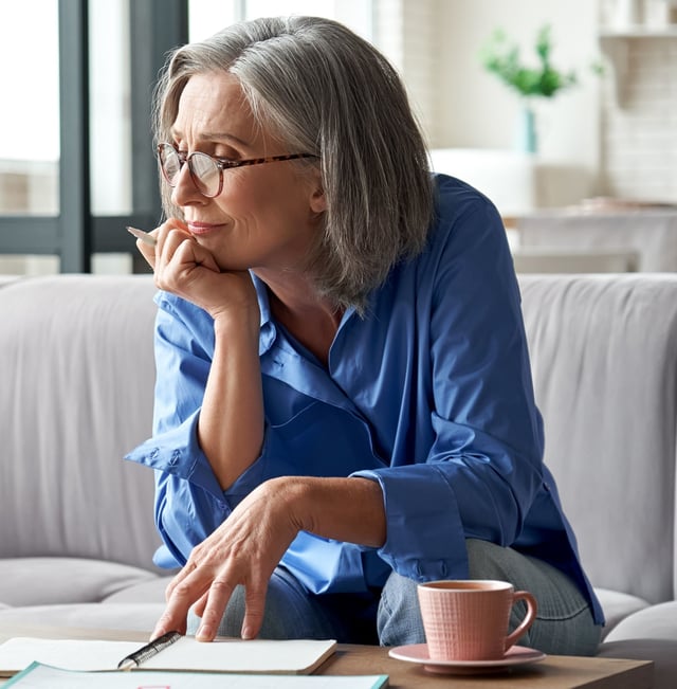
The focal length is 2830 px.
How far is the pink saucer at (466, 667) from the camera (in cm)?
306.7
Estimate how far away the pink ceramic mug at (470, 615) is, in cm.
305.3
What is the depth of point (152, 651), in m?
3.13
